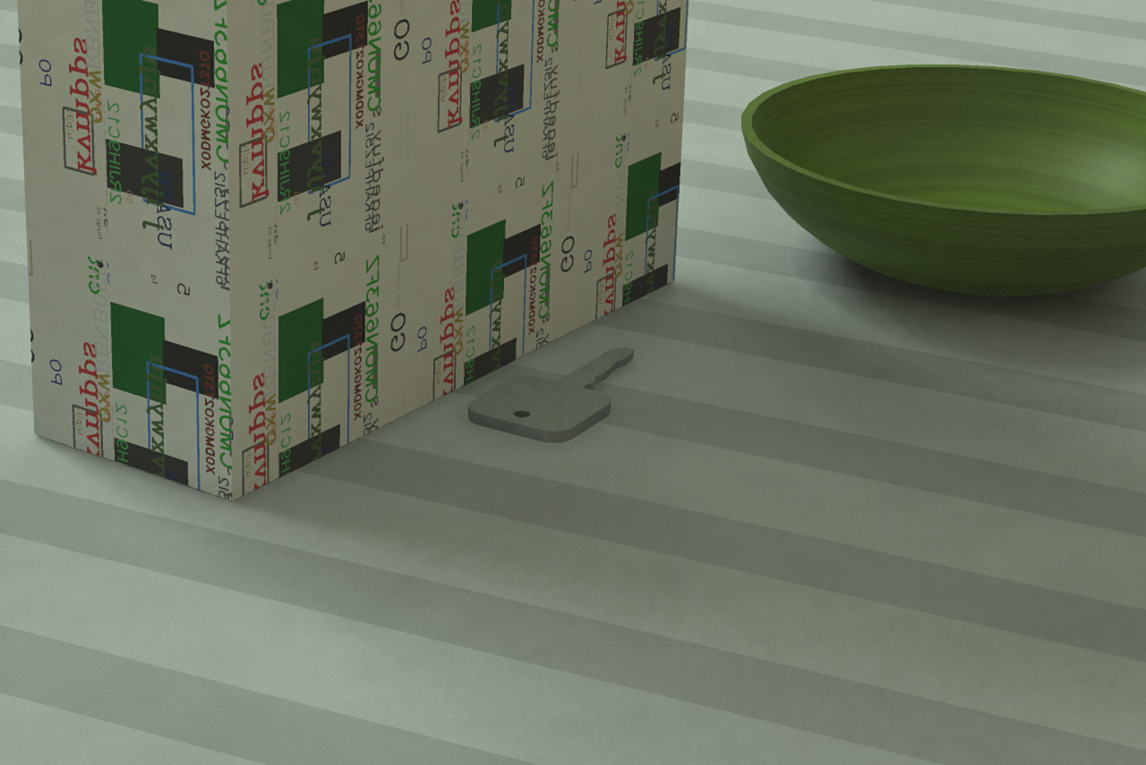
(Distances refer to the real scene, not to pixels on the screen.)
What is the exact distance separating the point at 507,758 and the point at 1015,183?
1.165 ft

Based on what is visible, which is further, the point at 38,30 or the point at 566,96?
the point at 566,96

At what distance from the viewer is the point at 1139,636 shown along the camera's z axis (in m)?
0.586

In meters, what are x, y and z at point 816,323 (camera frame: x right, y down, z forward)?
(0.063, -0.015, 0.745)

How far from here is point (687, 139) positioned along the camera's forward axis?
0.889m

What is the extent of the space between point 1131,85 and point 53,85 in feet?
1.485

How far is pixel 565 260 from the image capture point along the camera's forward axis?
72.1 cm

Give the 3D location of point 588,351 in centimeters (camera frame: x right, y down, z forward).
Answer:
(0.4, -0.8, 72.1)

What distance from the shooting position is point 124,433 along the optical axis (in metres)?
0.643

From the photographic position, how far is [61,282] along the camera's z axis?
0.640m

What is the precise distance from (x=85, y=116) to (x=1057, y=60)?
45.9 centimetres

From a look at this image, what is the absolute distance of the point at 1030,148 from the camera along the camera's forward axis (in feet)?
2.746

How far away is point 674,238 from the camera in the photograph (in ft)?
2.507

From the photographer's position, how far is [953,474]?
65.9cm

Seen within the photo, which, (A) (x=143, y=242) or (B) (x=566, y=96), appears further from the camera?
(B) (x=566, y=96)

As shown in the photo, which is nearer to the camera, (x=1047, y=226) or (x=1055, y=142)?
(x=1047, y=226)

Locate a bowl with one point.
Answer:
(961, 162)

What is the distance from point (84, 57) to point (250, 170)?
1.75 inches
